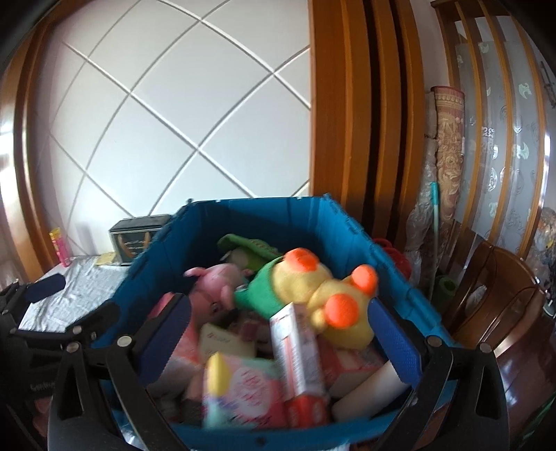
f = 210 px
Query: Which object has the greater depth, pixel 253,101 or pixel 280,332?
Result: Depth comparison of pixel 253,101 and pixel 280,332: the farther is pixel 253,101.
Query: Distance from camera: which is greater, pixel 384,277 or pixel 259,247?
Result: For pixel 384,277 versus pixel 259,247, the deeper object is pixel 259,247.
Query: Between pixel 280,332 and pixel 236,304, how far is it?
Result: A straight line from pixel 236,304 to pixel 280,332 would be 9.6 cm long.
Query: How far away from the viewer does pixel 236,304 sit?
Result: In camera coordinates, pixel 236,304 has a depth of 28.3 cm.
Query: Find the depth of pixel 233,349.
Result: From the viewpoint of this photo, pixel 233,349 is 23.2 cm away.
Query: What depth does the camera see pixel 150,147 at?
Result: Pixel 150,147 sits 69.6 cm from the camera.
